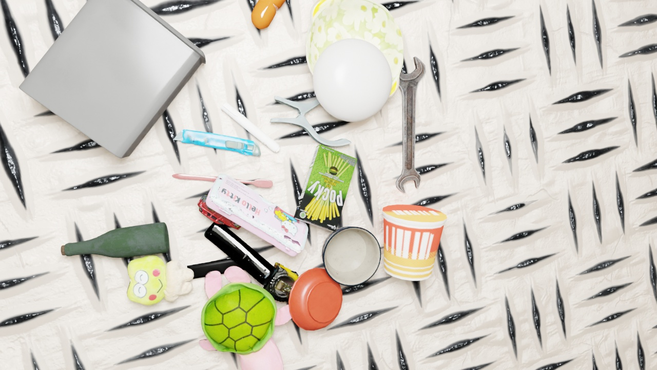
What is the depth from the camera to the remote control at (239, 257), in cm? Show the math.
Opposite edges: (208, 227), (269, 278)
Real size parallel to the image plane ≈ 14.8 cm
Size in the image = √((269 − 208)² + (278 − 227)²) = 80 px
Focal length ≈ 470 px
Distance = focal length × real size / size in the image = 470 × 14.8 / 80 = 87.0 cm
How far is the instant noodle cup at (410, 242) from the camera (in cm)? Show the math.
Opposite edges: (413, 204), (413, 280)
Real size parallel to the image plane ≈ 15.0 cm
Size in the image = 280 − 204 = 76 px
Distance = focal length × real size / size in the image = 470 × 15.0 / 76 = 92.8 cm
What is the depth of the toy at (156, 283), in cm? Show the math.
Opposite edges: (128, 276), (193, 276)
Real size parallel to the image plane ≈ 11.8 cm
Size in the image = 193 − 128 = 65 px
Distance = focal length × real size / size in the image = 470 × 11.8 / 65 = 85.3 cm
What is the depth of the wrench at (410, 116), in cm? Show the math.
Opposite edges: (414, 57), (409, 180)
Real size parallel to the image plane ≈ 24.9 cm
Size in the image = √((414 − 409)² + (180 − 57)²) = 123 px
Distance = focal length × real size / size in the image = 470 × 24.9 / 123 = 95.1 cm
